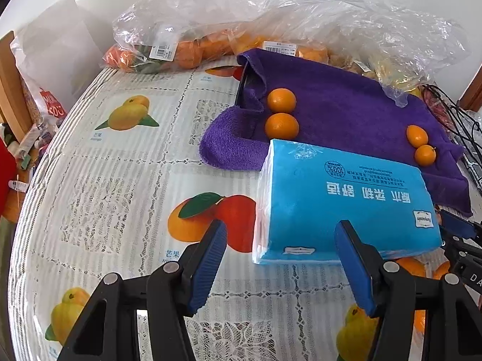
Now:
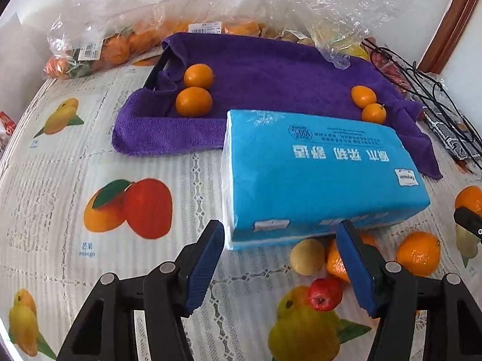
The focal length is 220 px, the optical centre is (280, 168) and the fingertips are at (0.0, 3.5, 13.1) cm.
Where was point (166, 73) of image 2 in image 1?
[253, 93]
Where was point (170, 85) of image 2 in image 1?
[257, 105]
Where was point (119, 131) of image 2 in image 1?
[209, 144]
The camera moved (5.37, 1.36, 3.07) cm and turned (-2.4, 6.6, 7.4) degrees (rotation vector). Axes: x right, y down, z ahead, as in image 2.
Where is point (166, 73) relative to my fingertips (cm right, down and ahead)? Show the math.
Match in image 1: (253, 93)
Lens distortion: too large to triangulate
Depth ≈ 19.7 cm
Right of the camera ≈ -12.3 cm
Down from the camera ≈ -10.1 cm
From the fingertips = (right, down, depth) - fingertips = (-12.3, -10.1, 19.7) - (0.0, 3.5, 13.1) = (-12.3, -13.6, 6.6) cm
Between the fingers? no
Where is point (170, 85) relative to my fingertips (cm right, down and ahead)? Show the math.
Match in image 1: (257, 105)
Lens distortion: too large to triangulate
Depth ≈ 20.1 cm
Right of the camera ≈ -11.8 cm
Down from the camera ≈ -8.8 cm
From the fingertips = (right, down, depth) - fingertips = (-11.8, -8.8, 20.1) - (0.0, 3.5, 13.1) = (-11.8, -12.3, 7.0) cm
Between the fingers? no
